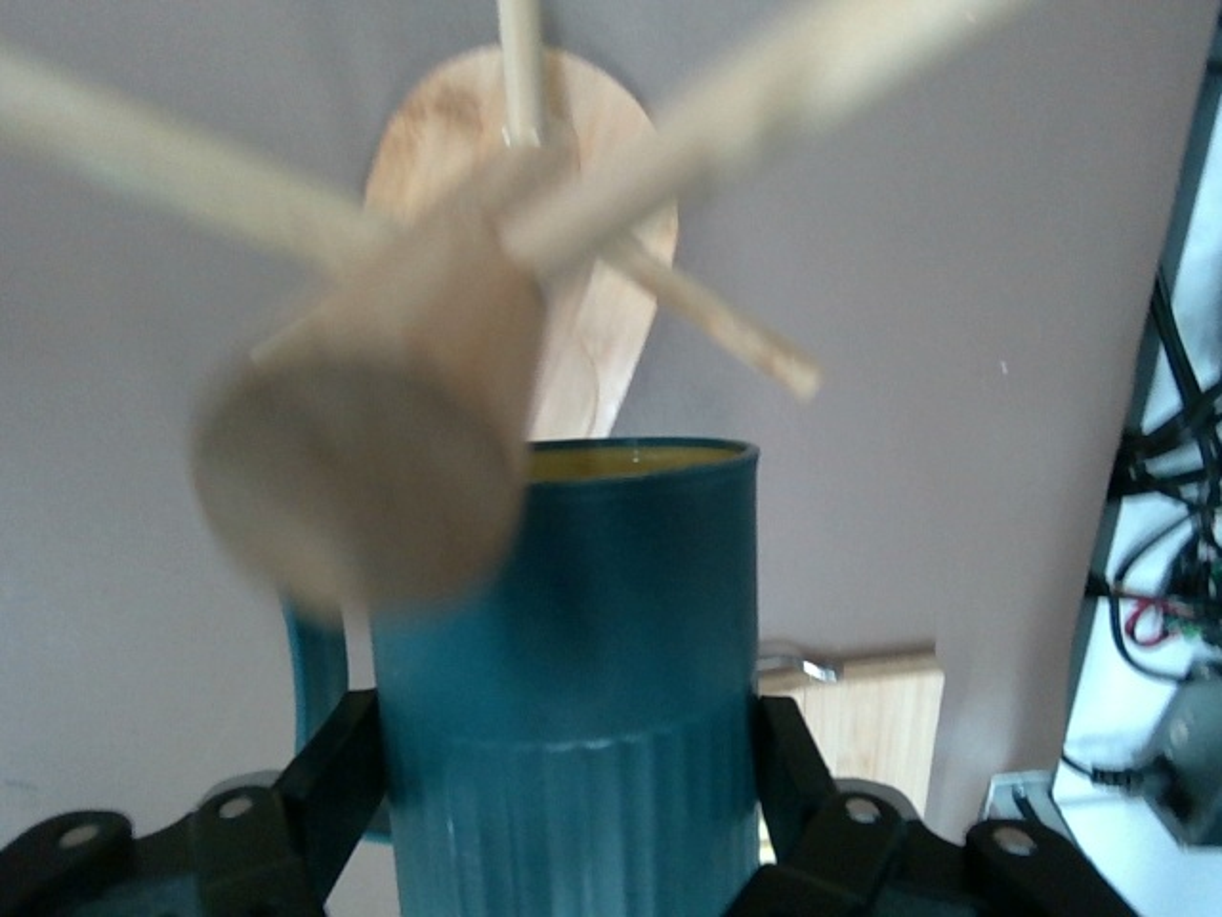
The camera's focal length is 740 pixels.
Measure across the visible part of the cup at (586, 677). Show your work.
True size ≈ 6.7 cm
Edges: (375, 677), (751, 677)
Apparent size = 751 − 375 = 376 px
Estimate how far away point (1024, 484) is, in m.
0.400
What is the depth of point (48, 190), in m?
0.311
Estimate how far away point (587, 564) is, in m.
0.109
